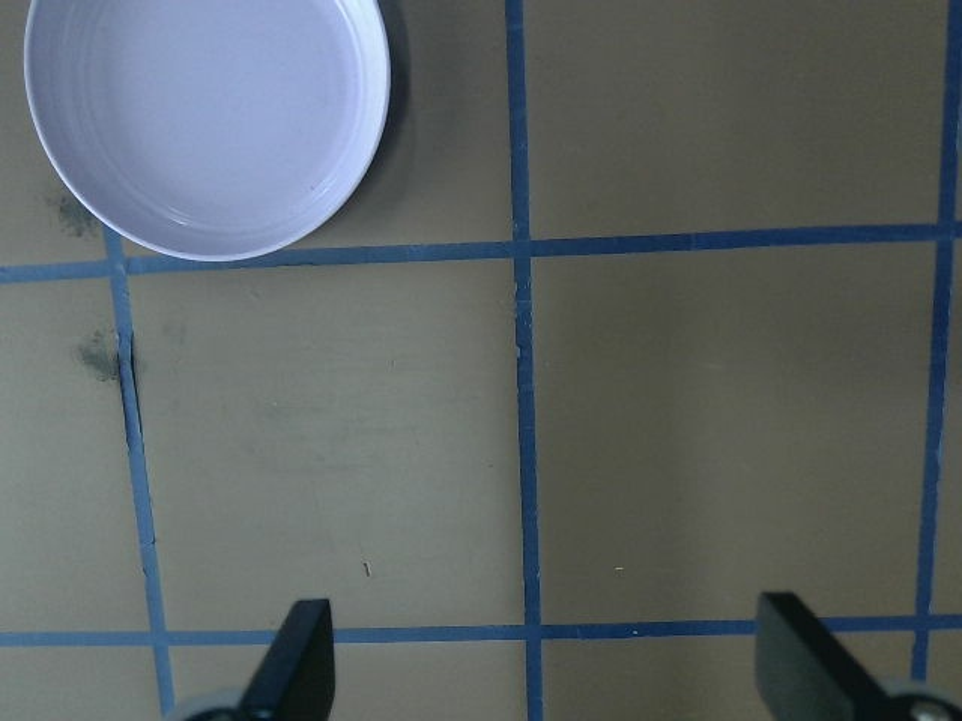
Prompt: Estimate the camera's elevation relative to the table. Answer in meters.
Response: 0.408 meters

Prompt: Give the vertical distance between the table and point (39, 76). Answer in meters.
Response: 0.025 meters

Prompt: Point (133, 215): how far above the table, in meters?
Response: 0.019 meters

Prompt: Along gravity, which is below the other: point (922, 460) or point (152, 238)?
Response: point (922, 460)

